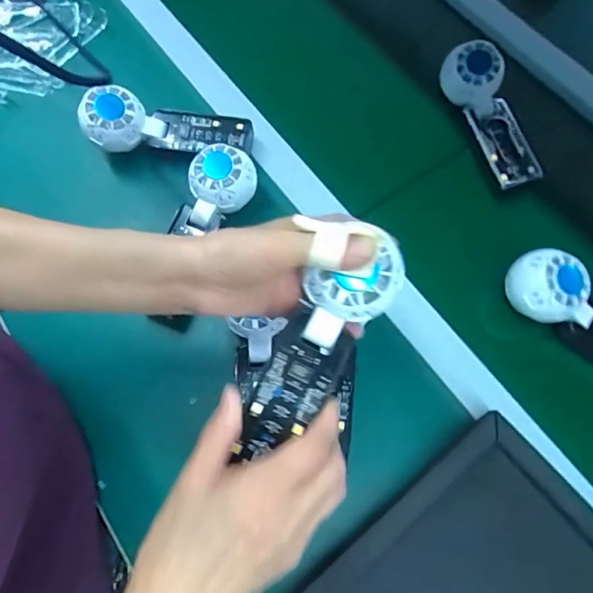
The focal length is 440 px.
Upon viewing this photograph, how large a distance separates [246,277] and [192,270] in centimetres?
3.1

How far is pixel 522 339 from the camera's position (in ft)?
1.423

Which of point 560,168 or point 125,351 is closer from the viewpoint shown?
point 125,351

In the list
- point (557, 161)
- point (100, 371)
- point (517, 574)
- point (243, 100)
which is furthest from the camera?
point (557, 161)

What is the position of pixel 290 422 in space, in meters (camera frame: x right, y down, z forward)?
(-0.004, 0.075, 0.259)

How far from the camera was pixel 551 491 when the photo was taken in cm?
33.6

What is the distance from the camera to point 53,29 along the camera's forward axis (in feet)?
1.709

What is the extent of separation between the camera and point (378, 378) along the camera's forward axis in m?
0.411

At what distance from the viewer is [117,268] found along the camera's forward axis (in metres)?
0.259

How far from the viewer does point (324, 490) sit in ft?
0.766

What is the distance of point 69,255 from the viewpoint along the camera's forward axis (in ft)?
0.855

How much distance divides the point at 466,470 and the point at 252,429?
194 mm

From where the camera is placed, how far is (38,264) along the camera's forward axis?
262 millimetres

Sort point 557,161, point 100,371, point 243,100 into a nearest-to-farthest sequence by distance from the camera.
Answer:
point 100,371 < point 243,100 < point 557,161

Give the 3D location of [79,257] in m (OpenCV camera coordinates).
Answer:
(-0.129, -0.023, 0.260)

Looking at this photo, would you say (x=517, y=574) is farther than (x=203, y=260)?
Yes

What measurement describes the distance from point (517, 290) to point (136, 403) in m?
0.359

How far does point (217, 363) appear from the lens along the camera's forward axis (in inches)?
16.56

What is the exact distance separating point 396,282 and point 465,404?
0.170 m

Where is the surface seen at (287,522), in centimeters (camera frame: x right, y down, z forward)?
(-0.4, 11.2, 21.6)

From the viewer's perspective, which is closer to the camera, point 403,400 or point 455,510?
point 455,510

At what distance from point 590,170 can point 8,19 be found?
0.744 m

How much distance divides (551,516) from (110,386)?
38.1cm
